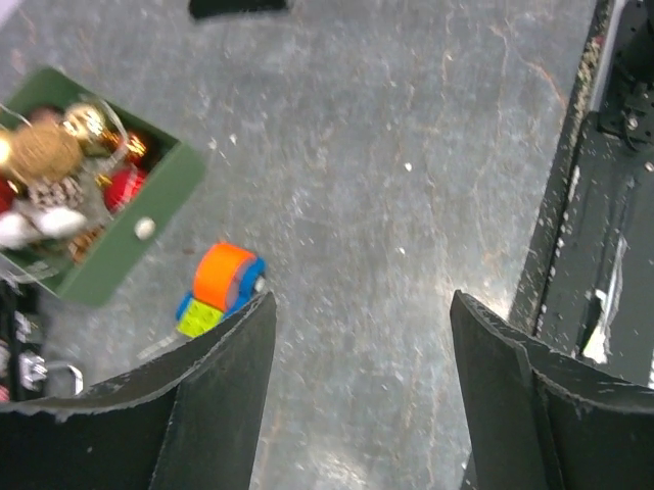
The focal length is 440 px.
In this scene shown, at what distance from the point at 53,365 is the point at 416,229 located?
378 millimetres

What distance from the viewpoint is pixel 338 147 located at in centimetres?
50.6

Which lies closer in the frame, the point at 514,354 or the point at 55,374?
the point at 514,354

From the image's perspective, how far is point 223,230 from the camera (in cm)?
48.9

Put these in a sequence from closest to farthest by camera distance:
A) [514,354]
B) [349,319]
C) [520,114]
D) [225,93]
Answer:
1. [514,354]
2. [349,319]
3. [520,114]
4. [225,93]

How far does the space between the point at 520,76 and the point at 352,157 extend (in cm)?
23.1

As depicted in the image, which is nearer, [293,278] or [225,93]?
[293,278]

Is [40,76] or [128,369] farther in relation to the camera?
[40,76]

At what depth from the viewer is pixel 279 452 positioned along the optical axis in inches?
16.39

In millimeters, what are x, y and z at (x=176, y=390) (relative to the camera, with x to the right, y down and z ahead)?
(-25, 24, 76)

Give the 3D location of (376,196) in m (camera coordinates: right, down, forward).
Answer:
(0.056, -0.053, 0.483)

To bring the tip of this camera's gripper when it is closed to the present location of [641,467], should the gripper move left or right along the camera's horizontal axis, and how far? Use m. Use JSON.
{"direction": "right", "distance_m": 0.024}

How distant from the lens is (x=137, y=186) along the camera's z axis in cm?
46.0

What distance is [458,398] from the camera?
16.29 inches

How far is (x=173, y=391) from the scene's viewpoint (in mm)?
75

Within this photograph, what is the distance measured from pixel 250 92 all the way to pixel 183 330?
0.950 ft

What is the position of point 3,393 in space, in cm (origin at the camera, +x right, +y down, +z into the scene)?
(-29.4, 13.6, 43.2)

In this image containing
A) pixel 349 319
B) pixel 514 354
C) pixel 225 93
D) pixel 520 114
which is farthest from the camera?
pixel 225 93

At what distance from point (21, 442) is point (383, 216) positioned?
0.442 m

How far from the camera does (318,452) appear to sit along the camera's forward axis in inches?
16.25

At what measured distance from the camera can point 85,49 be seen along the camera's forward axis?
58.0 centimetres

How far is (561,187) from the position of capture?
46.7cm

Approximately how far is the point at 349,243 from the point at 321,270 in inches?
1.63

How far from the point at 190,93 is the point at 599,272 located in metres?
0.504

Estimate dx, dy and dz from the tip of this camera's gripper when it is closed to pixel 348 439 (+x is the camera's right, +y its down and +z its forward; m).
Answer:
(0.009, 0.164, 0.265)

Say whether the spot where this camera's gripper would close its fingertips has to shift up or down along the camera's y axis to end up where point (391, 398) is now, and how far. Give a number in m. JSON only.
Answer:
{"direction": "down", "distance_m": 0.129}

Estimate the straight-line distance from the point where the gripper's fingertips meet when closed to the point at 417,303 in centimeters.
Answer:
30.9
